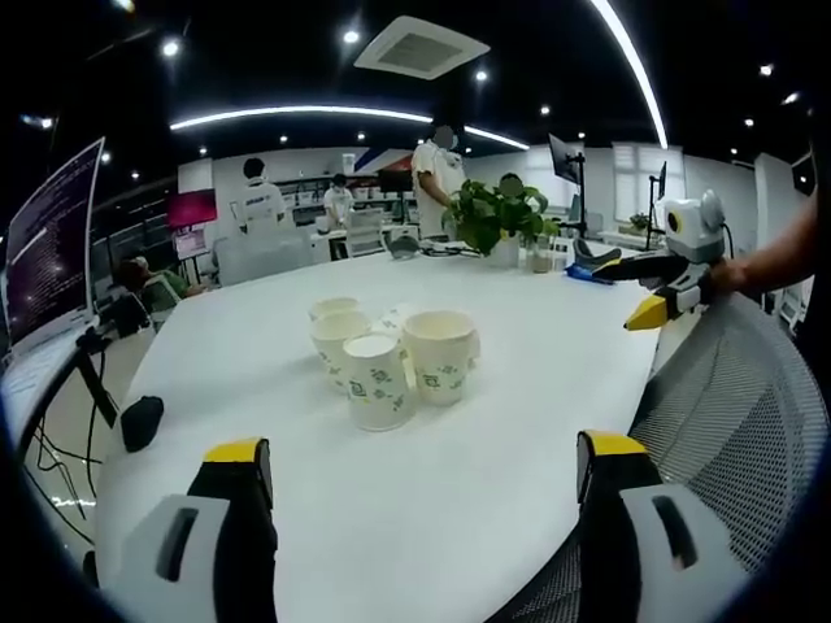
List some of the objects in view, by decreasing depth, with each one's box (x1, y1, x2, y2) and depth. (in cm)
black computer monitor: [378, 170, 413, 192]; 397.5 cm
green potted plant: [628, 213, 649, 235]; 298.3 cm
black computer monitor: [548, 134, 580, 184]; 178.9 cm
glass jar: [531, 234, 552, 274]; 82.8 cm
green potted plant: [444, 177, 548, 266]; 80.0 cm
blue object: [566, 263, 614, 286]; 75.5 cm
white paper cup: [309, 297, 358, 322]; 37.4 cm
white paper cup: [312, 312, 370, 393]; 28.7 cm
white paper cup: [404, 312, 479, 405]; 25.6 cm
white paper cup: [343, 334, 416, 431]; 24.8 cm

